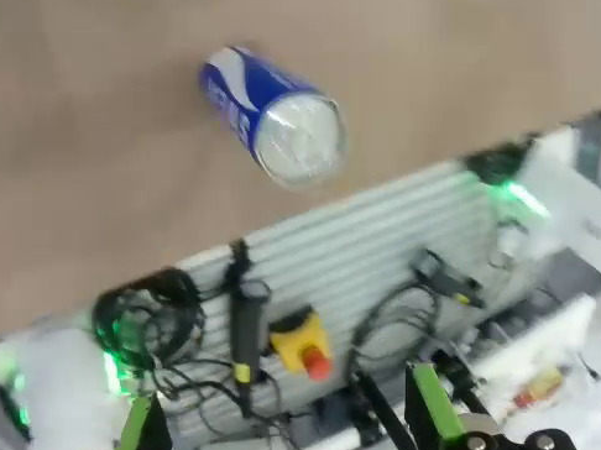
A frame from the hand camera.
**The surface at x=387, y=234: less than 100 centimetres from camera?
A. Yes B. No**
A. Yes

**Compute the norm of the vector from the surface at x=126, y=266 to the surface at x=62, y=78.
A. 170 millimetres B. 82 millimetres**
A. 170 millimetres

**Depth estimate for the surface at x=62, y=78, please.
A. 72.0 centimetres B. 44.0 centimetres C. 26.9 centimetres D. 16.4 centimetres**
C. 26.9 centimetres

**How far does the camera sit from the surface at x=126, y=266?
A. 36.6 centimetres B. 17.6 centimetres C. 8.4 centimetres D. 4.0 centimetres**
A. 36.6 centimetres

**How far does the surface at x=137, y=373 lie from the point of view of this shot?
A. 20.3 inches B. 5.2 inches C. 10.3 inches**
A. 20.3 inches

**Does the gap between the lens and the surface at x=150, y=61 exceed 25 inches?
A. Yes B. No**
B. No

